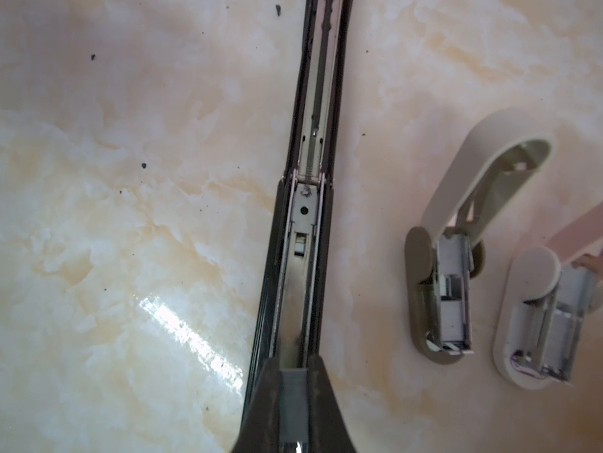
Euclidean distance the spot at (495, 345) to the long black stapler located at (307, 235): 11.5 cm
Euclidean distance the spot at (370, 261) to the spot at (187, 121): 13.5 cm
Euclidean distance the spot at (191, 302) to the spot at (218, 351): 2.9 cm
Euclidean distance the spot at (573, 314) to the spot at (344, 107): 15.1 cm
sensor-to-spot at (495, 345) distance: 14.1 cm
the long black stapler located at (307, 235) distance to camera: 14.0 cm
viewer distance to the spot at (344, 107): 15.7 cm
